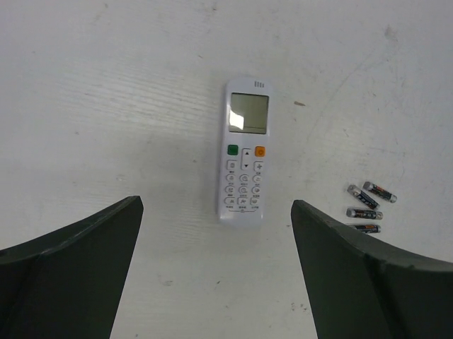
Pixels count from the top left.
Right now, the white remote control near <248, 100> is six inches from the gripper tips.
The side offset from the fingertips to the battery near <352, 188> works out to six inches right.
The battery near <352, 188> lies ahead of the gripper tips, along the gripper axis, by four inches.
